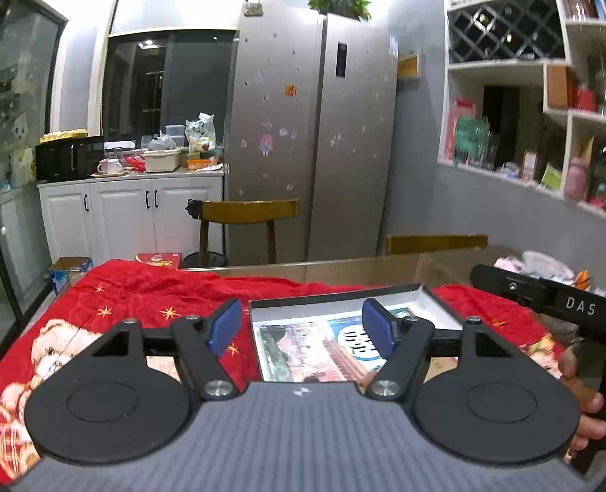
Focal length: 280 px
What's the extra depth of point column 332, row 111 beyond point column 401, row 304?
0.91 meters
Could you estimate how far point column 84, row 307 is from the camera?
0.38 meters
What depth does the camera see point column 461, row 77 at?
1.17 meters
